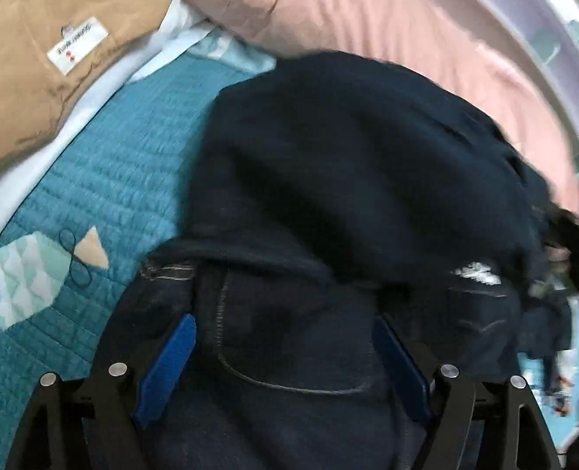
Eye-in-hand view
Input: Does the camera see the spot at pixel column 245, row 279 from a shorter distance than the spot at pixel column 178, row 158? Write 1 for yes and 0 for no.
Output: 1
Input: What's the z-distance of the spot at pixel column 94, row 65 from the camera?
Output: 6.0 inches
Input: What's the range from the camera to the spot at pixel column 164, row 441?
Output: 3.8 inches
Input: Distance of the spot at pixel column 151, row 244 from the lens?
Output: 6.6 inches
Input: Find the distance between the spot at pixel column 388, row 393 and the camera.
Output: 6.2 inches
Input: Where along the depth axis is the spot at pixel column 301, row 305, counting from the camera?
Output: 6.5 inches
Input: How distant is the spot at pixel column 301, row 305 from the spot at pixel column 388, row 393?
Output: 3.7 inches
